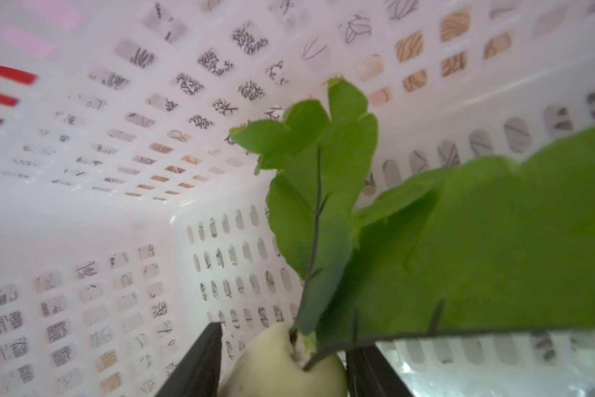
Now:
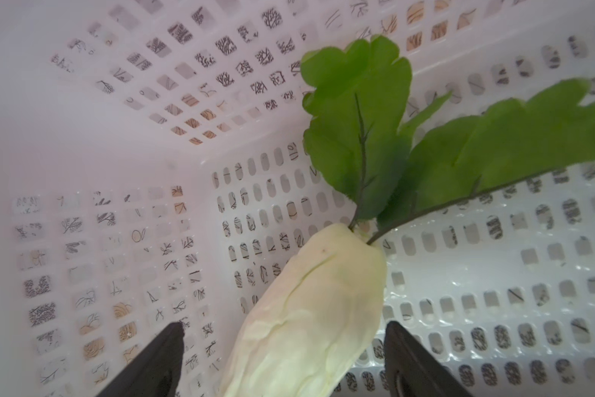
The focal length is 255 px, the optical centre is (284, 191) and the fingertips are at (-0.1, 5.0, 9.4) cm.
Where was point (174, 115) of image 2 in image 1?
[125, 180]
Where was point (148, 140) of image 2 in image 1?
[104, 208]
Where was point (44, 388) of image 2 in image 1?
out of view
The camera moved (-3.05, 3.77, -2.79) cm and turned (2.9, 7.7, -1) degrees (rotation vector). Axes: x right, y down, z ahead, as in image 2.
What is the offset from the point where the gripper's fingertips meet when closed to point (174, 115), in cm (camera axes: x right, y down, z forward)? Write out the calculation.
Match in image 1: (125, 180)
Lens distortion: small
With the camera's turn undone = (125, 180) rotated by (-2.9, -7.7, 1) degrees = (73, 189)
Shift in x = 73 - 174 = -101 px
Pixels from centre = 73 - 284 = -211 px
Depth = (focal length * move right - pixels from centre * move ahead) / shift = (255 * (-3.05) - (-211) * (-2.79)) / (-101) = (-777.75 - 588.69) / (-101) = -1366.44 / (-101) = 13.5 cm
Right of the camera ≈ -5.9 cm
Down from the camera ≈ -3.8 cm
From the fingertips = (right, down, depth) - fingertips = (-5.9, -3.8, 13.5) - (-0.1, 5.0, 9.4) = (-5.8, -8.8, 4.1) cm
If I closed now, would that point be between the fingertips? no
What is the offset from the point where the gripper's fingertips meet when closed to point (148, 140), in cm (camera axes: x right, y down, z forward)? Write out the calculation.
Match in image 1: (104, 208)
Lens distortion: small
With the camera's turn undone = (104, 208) rotated by (-2.9, -7.7, 1) degrees = (45, 220)
Shift in x = 45 - 148 = -103 px
Pixels from centre = 45 - 284 = -239 px
Depth = (focal length * move right - pixels from centre * move ahead) / shift = (255 * (-3.05) - (-239) * (-2.79)) / (-103) = (-777.75 - 666.81) / (-103) = -1444.56 / (-103) = 14.0 cm
Right of the camera ≈ -7.5 cm
Down from the camera ≈ -2.6 cm
From the fingertips = (right, down, depth) - fingertips = (-7.5, -2.6, 14.0) - (-0.1, 5.0, 9.4) = (-7.4, -7.6, 4.6) cm
If I closed now, would that point be between the fingertips? no
